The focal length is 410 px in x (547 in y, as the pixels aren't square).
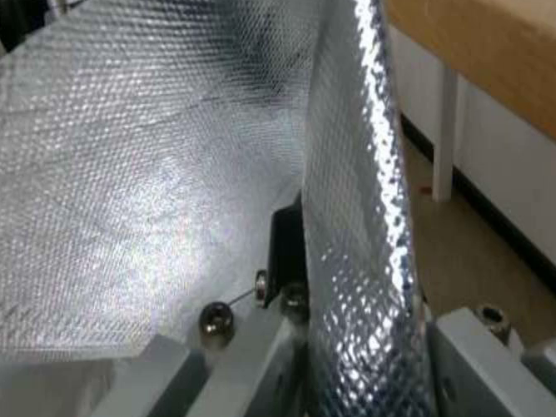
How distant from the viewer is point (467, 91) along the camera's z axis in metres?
1.093

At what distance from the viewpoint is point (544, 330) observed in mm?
895

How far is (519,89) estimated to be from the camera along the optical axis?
10.2 centimetres

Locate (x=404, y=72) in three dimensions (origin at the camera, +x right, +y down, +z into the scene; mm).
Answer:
(442, -356, 1381)

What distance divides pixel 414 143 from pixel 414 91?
0.454 ft

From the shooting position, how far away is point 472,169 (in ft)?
3.759

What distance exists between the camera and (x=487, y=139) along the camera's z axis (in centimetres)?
105.6

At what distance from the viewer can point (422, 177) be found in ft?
4.204

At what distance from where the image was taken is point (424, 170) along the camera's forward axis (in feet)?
4.278

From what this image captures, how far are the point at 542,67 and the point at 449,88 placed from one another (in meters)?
1.047

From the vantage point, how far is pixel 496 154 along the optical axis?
1.038 meters

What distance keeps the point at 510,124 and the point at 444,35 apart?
3.275 ft

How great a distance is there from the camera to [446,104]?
106.3 cm

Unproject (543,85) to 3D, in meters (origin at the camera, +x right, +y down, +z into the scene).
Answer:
(0.065, -0.023, 0.095)

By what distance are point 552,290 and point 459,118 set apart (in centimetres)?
41.8

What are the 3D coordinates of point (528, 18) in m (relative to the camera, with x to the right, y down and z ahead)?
(0.064, -0.036, 0.098)
